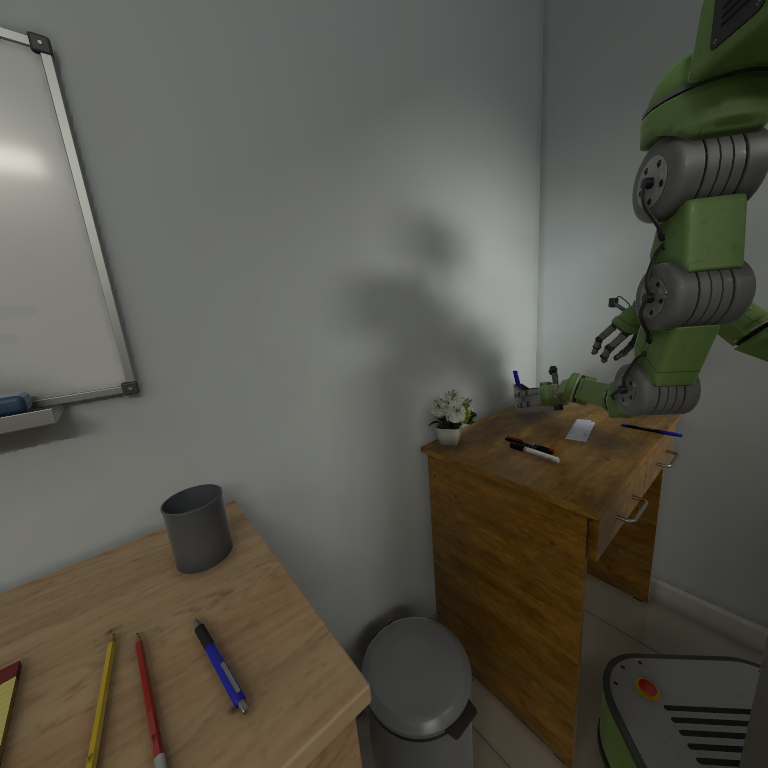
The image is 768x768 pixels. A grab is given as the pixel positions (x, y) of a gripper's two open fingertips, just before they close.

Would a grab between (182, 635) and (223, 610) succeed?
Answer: No

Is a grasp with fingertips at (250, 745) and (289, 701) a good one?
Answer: No

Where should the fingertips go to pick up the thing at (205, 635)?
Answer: [[200, 675], [233, 650]]

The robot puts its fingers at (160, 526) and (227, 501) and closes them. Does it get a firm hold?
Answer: Yes

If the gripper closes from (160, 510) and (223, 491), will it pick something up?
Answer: No

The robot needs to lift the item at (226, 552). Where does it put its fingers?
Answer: [[160, 529], [229, 504]]

